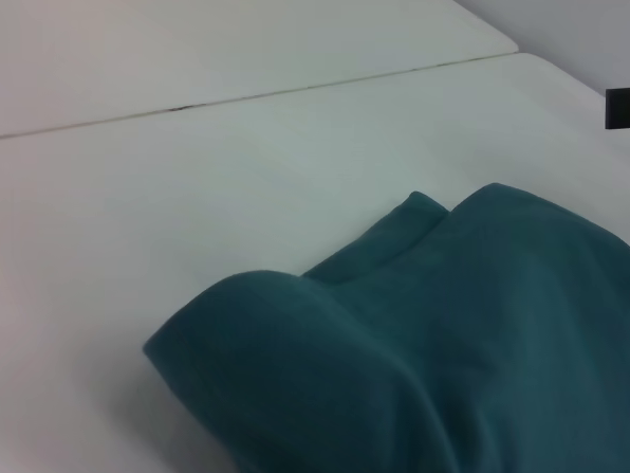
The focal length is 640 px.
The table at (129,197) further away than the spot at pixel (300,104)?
no
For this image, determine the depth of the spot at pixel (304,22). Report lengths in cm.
about 54.6 centimetres
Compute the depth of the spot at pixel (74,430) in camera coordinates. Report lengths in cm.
about 20.8 centimetres
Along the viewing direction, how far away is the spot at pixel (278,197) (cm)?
about 34.5 centimetres
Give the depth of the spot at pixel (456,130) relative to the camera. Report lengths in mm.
about 488 millimetres
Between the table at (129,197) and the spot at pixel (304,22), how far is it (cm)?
about 30.2 centimetres
